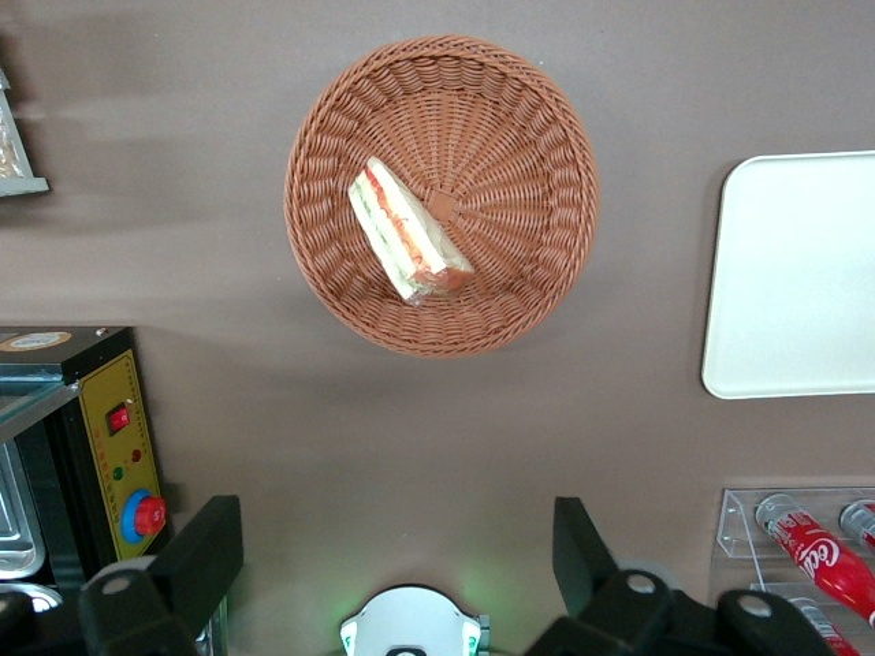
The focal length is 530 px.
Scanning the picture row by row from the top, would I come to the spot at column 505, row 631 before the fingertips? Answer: no
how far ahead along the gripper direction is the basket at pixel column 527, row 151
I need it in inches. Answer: 15.2
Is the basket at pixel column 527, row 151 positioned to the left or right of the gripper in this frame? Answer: right
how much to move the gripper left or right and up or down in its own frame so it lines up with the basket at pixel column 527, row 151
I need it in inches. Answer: 3.9 right, 6.7 up
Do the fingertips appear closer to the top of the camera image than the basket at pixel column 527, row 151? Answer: no
